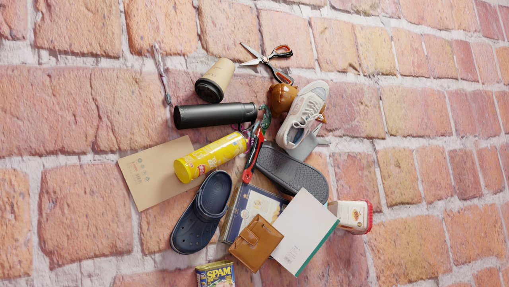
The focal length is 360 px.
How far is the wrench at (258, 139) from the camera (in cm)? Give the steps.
Edges: (267, 105), (242, 181)
Physical size across the line of sight ≈ 24.3 cm
Size in pixels = sqrt((267 - 242)^2 + (181 - 105)^2) = 80 px
Distance = focal length * physical size / size in pixels = 360 * 24.3 / 80 = 109.3 cm
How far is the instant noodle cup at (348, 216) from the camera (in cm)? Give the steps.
Edges: (327, 208), (372, 208)
Physical size across the line of sight ≈ 15.1 cm
Size in pixels = 372 - 327 = 45 px
Distance = focal length * physical size / size in pixels = 360 * 15.1 / 45 = 120.8 cm
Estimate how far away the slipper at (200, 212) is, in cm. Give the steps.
Edges: (229, 175), (178, 253)
Physical size across the line of sight ≈ 25.1 cm
Size in pixels = sqrt((229 - 178)^2 + (253 - 175)^2) = 93 px
Distance = focal length * physical size / size in pixels = 360 * 25.1 / 93 = 97.2 cm
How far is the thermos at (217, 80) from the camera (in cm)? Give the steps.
Edges: (224, 57), (206, 101)
Physical size across the line of sight ≈ 14.2 cm
Size in pixels = sqrt((224 - 206)^2 + (101 - 57)^2) = 48 px
Distance = focal length * physical size / size in pixels = 360 * 14.2 / 48 = 106.5 cm
